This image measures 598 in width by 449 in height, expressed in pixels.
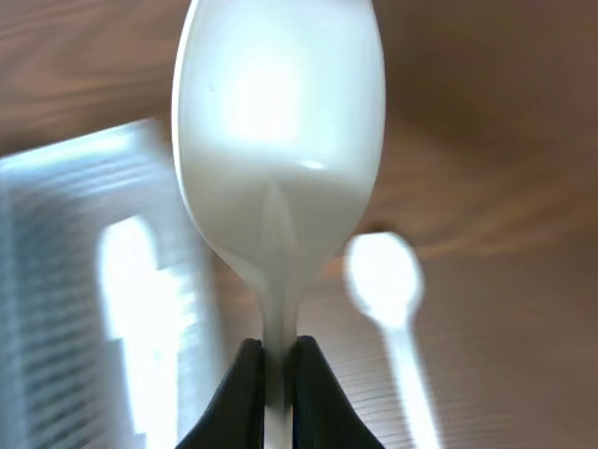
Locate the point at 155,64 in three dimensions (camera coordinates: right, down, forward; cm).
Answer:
(-12.7, -14.1, 34.5)

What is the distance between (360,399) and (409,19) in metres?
0.290

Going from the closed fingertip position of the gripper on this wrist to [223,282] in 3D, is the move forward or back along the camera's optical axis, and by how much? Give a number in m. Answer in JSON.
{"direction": "forward", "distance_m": 0.225}

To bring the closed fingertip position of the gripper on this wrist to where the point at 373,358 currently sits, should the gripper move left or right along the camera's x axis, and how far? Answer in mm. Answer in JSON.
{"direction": "right", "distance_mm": 61}

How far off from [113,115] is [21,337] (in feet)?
0.642

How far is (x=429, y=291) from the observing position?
29.9 cm

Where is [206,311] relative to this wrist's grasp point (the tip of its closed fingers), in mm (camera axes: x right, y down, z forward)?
(-68, 35, 225)

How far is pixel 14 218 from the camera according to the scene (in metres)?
0.270

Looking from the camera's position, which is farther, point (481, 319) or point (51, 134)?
point (51, 134)

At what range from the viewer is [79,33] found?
359 mm

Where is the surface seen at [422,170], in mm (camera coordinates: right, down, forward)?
(91, -40, 306)

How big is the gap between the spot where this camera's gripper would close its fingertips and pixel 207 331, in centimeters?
23.9

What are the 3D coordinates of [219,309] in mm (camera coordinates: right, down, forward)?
(-63, 68, 319)

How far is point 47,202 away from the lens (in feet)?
0.981

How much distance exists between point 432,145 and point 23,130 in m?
0.364

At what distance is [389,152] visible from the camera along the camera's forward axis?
0.311 metres

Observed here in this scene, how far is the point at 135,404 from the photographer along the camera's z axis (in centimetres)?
32.3

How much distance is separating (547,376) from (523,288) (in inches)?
2.36

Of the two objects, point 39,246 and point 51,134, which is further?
point 51,134

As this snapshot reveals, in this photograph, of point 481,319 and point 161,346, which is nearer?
point 481,319

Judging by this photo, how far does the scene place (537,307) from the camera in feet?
0.948

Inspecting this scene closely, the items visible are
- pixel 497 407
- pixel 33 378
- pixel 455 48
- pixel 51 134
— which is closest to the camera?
pixel 33 378

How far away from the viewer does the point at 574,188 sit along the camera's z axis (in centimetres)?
29.1

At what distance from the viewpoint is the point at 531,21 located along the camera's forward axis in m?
0.303

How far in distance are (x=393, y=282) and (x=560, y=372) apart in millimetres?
123

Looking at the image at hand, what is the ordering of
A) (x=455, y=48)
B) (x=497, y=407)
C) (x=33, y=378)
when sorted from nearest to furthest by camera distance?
(x=33, y=378)
(x=497, y=407)
(x=455, y=48)

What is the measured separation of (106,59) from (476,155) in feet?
1.059
